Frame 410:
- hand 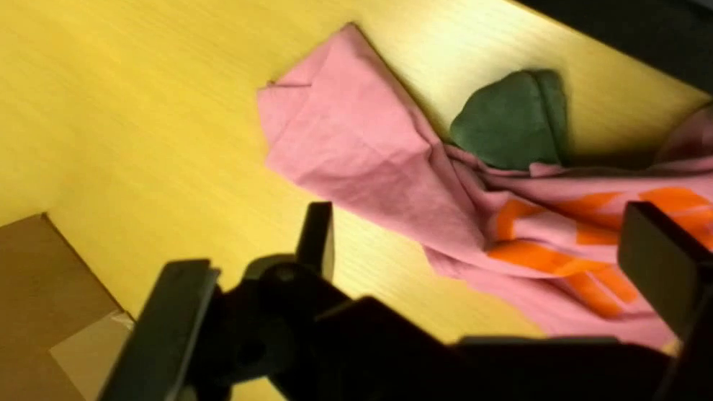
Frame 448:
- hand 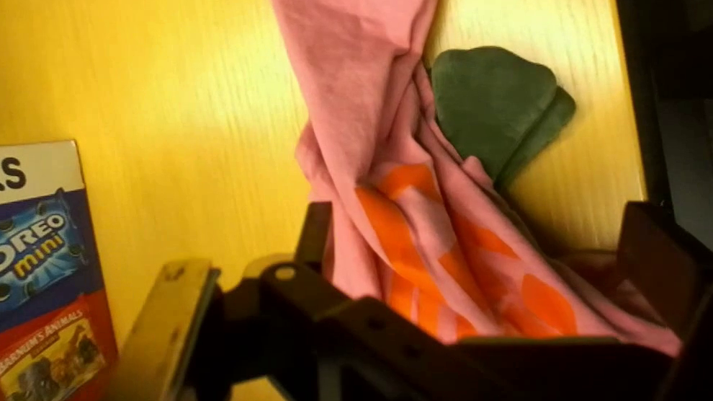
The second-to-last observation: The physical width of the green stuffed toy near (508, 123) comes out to 3.0 in.
